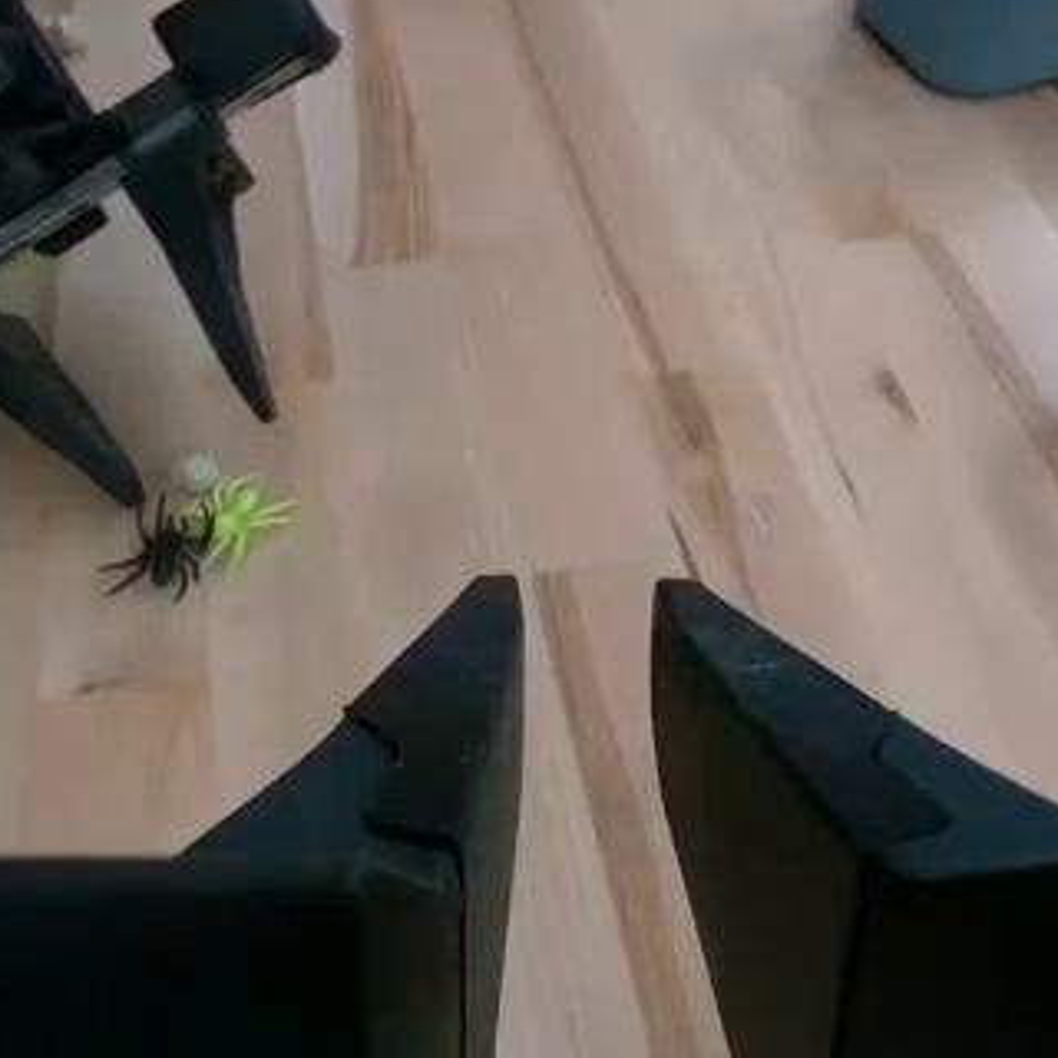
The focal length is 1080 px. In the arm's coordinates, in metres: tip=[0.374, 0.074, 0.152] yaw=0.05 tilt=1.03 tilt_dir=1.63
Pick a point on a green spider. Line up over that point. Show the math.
Green spider: pixel (243, 514)
Spot straight below the gripper: (566, 993)
Gap right in the picture ≈ -0.088 m
Gap up in the picture ≈ 0.122 m
Picture right, in the arm's axes = (cos(yaw), sin(yaw)) = (cos(0.05), sin(0.05)) = (0.999, 0.050)
Picture up, in the arm's axes = (-sin(yaw), cos(yaw)) = (-0.050, 0.999)
Move = gap right × picture right + gap up × picture up = -0.088 × (0.999, 0.050) + 0.122 × (-0.050, 0.999) = (-0.094, 0.117) m
Target = tip + move = (0.374, 0.074) + (-0.094, 0.117) = (0.280, 0.191) m
Length of the move = √((-0.094)² + 0.117²) = 0.150 m
Lined up already (within 0.02 m)? 0.150 ≥ 0.02, so no
